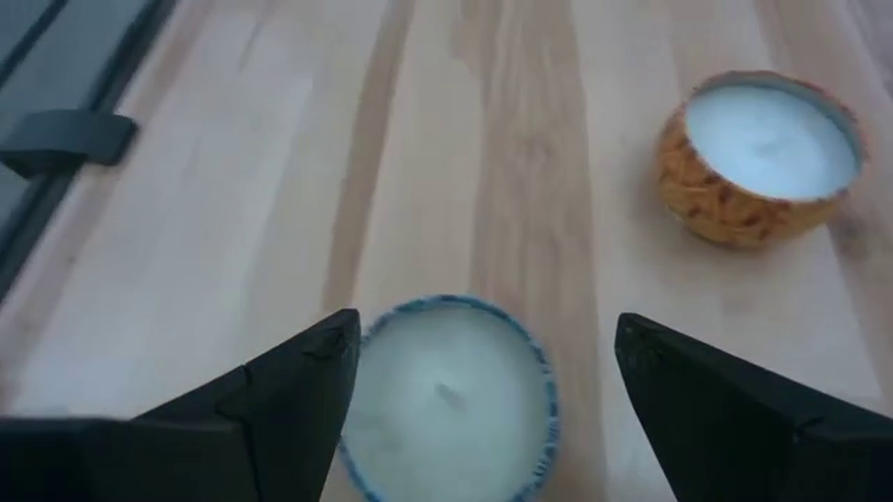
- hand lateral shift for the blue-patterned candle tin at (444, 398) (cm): 1.1 to the left
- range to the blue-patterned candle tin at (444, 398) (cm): 12.2
